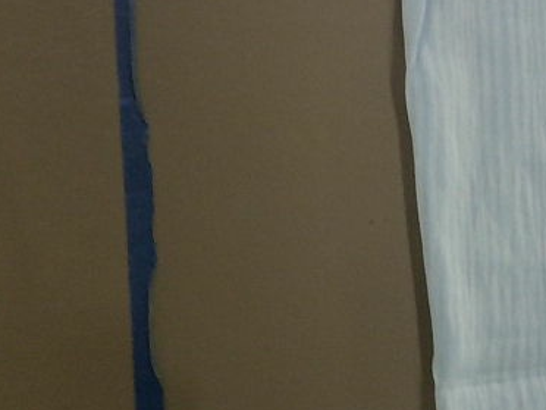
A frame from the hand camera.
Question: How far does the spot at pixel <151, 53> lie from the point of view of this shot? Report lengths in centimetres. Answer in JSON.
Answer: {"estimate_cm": 24.4}

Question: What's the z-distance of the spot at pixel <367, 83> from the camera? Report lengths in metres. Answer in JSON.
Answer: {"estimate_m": 0.257}

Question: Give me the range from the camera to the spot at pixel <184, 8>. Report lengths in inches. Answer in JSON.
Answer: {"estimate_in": 9.8}

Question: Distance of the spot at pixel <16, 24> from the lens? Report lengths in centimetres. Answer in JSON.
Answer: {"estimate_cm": 23.6}

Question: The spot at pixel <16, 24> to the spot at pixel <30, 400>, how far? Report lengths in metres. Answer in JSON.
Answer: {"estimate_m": 0.125}

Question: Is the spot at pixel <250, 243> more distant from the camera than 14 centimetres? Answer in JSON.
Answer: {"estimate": true}

